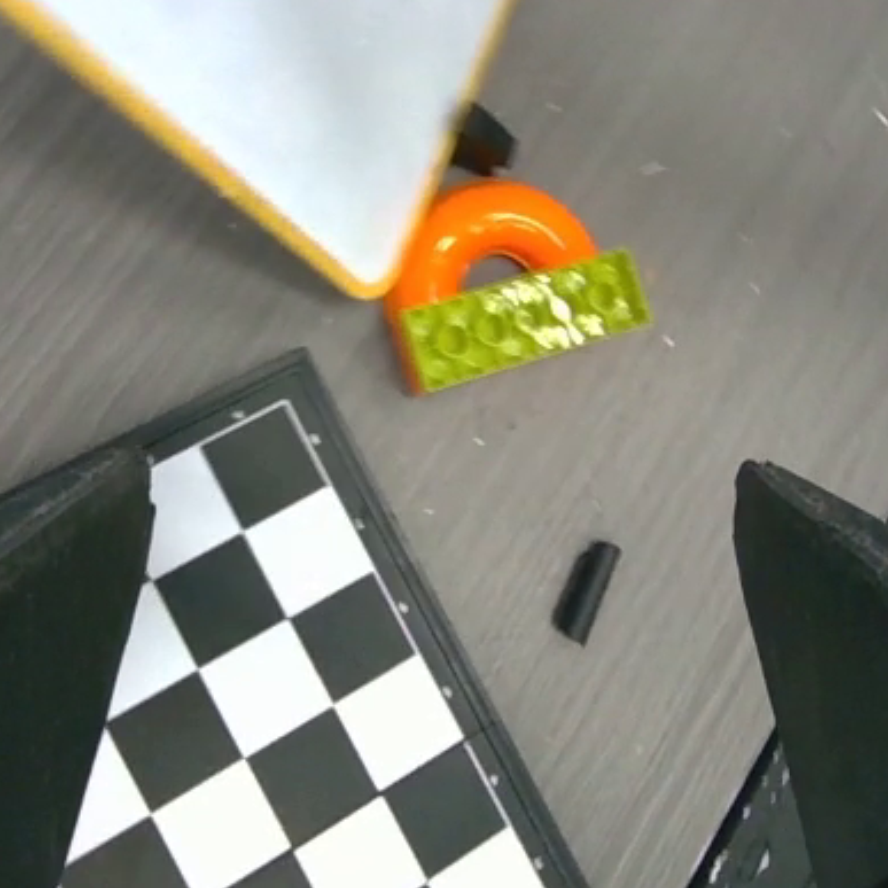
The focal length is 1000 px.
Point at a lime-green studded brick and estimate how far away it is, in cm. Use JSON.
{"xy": [533, 315], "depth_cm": 38.7}
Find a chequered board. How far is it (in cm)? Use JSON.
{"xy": [304, 774], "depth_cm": 35.3}
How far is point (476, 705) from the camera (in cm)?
37.1
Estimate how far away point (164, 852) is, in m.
0.339
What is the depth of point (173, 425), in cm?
35.8
